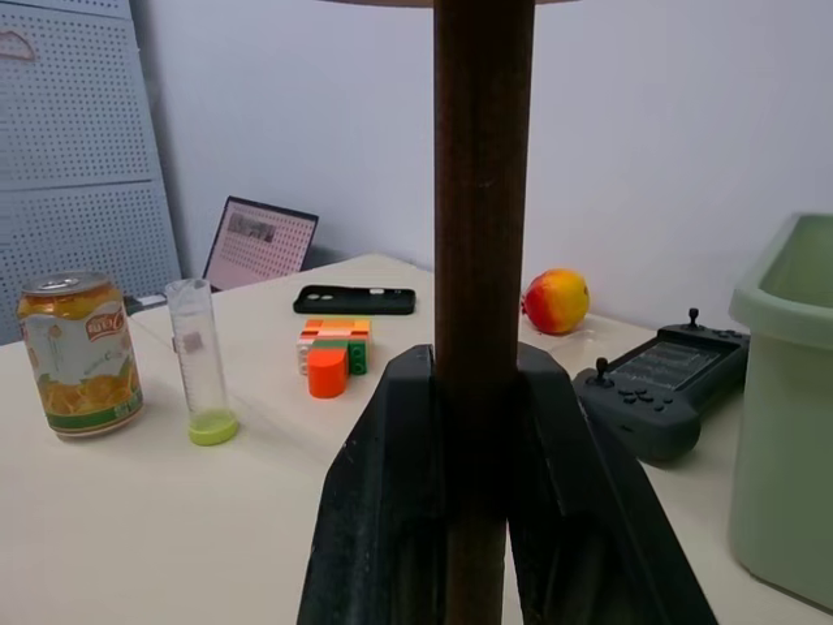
### Pushing the black game controller from its left side in the image, would it travel toward the middle or the edge of the photo?
The edge

### Splitting the photo down the middle, which half would be safe to throw away if the black game controller is needed, left or right?
Left

